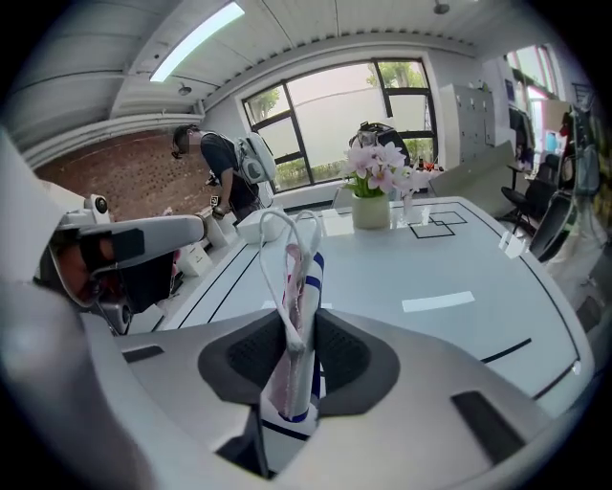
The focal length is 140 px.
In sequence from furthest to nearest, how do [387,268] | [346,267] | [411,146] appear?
[411,146] → [346,267] → [387,268]

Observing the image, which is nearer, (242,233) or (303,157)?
(242,233)

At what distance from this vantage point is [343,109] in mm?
2033

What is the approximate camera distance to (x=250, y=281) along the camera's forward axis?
0.304 meters

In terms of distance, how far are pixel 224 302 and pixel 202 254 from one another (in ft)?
7.254

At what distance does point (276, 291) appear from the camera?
0.262m

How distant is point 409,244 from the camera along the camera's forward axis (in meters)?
0.260

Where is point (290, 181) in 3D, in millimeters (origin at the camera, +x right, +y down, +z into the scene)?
(-271, -1268, 3045)

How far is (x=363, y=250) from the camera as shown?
0.290m

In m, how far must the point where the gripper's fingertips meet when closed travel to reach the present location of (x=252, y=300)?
0.185

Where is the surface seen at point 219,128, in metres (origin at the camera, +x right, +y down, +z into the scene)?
(-1.731, -2.299, 2.326)

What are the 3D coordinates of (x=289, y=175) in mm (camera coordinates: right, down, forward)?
(-288, -1371, 2970)

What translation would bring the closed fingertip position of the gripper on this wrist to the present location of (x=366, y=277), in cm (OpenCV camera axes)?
(11.7, 1.3, 12.5)

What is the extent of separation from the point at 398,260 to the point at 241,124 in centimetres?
334.6

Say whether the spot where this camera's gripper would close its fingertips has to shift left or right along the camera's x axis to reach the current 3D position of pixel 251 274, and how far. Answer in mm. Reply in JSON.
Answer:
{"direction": "left", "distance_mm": 115}

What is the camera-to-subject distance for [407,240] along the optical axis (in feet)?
0.888

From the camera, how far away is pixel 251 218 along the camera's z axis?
45.8 cm

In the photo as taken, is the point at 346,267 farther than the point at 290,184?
No

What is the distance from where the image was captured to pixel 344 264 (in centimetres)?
27.2

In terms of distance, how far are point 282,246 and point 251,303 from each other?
0.181m

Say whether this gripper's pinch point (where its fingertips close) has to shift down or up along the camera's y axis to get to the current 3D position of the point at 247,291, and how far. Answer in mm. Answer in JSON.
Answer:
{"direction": "down", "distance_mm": 56}

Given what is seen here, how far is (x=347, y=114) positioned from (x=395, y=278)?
3044 millimetres

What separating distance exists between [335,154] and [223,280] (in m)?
2.937

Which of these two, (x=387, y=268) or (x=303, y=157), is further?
(x=303, y=157)

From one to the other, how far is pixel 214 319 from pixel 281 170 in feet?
10.433

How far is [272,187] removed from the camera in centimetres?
315.8

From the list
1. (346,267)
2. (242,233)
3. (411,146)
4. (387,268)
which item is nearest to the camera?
(387,268)
